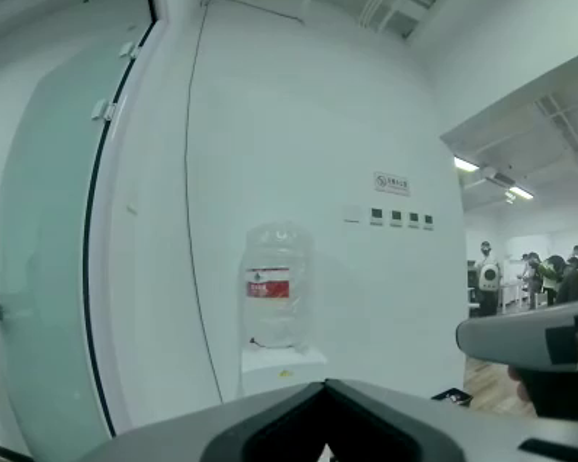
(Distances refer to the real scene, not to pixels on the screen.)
Euclidean distance the spot at pixel [491, 266] to the spot at pixel [314, 127]	383 centimeters
the spot at pixel [403, 124] depth from viewpoint	134 centimeters
Euclidean the spot at pixel [501, 186]–the spot at pixel [403, 124]	443 centimeters
depth difference (the spot at pixel [491, 266] farther than the spot at pixel [356, 87])	147 centimeters
farther from viewpoint the spot at pixel [314, 127] vs the spot at pixel [501, 186]	the spot at pixel [501, 186]
